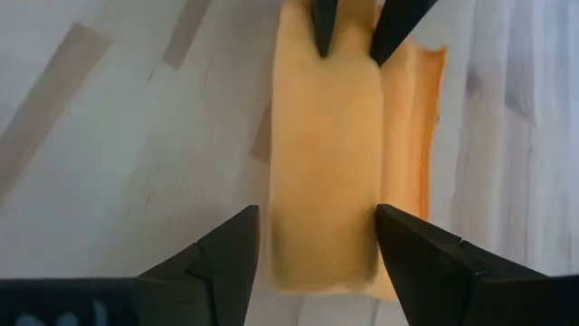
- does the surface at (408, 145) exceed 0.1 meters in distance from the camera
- yes
